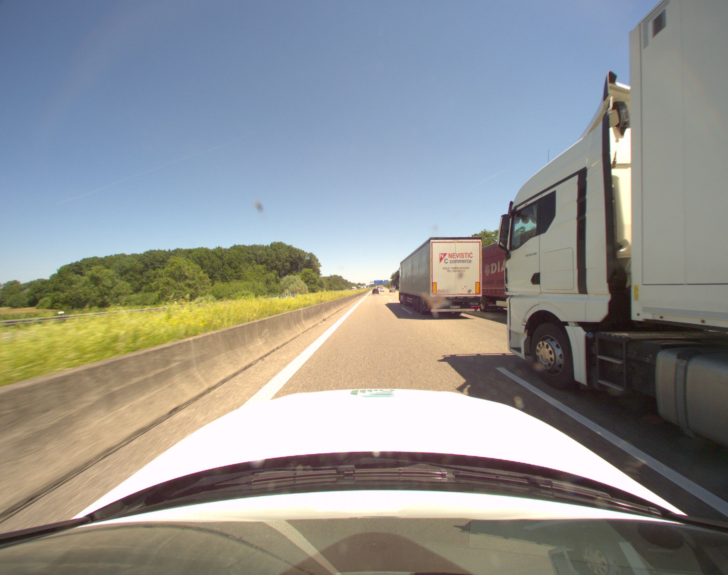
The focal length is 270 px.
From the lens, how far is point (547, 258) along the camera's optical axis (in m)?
4.15

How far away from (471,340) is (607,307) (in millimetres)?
5320

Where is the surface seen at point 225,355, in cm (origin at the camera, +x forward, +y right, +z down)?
(504, -265, 127)

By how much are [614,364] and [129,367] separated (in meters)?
5.51

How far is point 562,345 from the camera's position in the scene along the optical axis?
3817 mm

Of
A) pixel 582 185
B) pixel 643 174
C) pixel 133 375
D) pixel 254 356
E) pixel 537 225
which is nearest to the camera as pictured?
pixel 643 174

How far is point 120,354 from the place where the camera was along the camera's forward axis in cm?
333

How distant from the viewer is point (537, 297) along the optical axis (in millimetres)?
4437

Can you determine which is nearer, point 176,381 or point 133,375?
point 133,375

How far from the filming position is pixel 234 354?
5.26 meters

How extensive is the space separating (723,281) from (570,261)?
163 centimetres

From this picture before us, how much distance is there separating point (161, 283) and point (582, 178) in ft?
277

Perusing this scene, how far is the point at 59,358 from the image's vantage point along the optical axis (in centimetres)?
298

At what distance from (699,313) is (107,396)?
18.0ft

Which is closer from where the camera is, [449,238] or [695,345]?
[695,345]

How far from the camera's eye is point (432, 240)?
40.6 ft

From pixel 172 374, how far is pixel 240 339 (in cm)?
193

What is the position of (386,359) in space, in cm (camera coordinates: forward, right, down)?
(621, 40, 166)

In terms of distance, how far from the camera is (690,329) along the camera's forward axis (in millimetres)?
2292

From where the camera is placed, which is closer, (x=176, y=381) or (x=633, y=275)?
(x=633, y=275)

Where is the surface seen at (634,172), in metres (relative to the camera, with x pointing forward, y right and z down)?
(2.80, 2.73, -1.15)

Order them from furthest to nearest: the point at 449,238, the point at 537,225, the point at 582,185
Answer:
the point at 449,238 > the point at 537,225 > the point at 582,185

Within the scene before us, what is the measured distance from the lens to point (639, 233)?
2.73m
